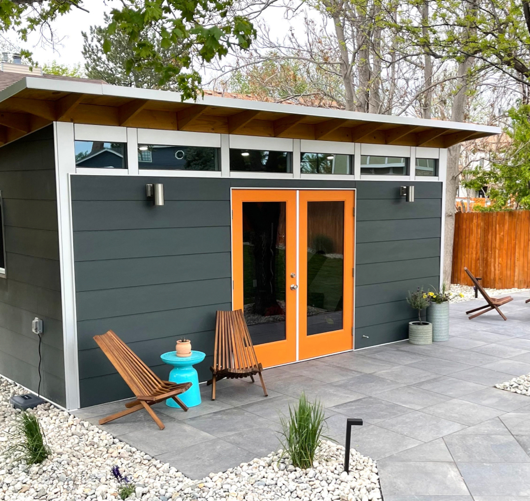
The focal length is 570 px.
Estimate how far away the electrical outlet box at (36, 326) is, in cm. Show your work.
Edges: (37, 317), (37, 334)
True size ≈ 16.3 cm
Size in the image = 334 − 317 = 17 px
Depth = focal length × true size / size in the image = 570 × 16.3 / 17 = 546.5 cm
